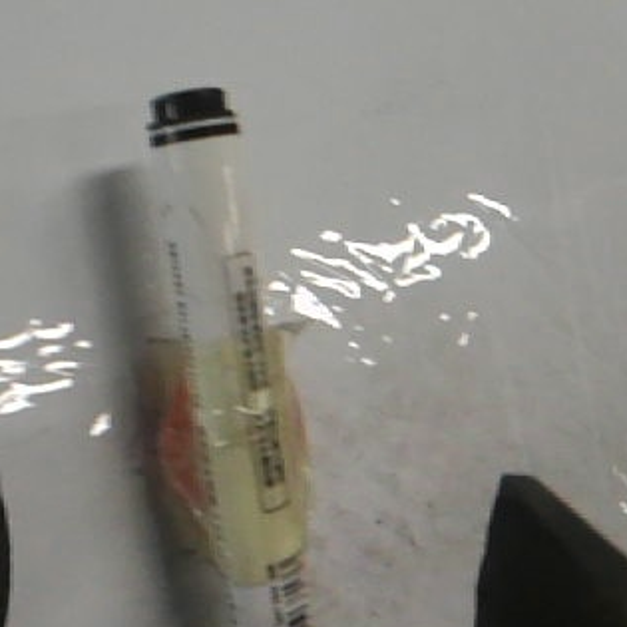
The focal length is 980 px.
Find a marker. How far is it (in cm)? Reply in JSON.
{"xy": [249, 470], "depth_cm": 16.5}
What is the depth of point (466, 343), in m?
0.23
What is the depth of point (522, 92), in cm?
24.7
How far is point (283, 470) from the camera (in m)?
0.17
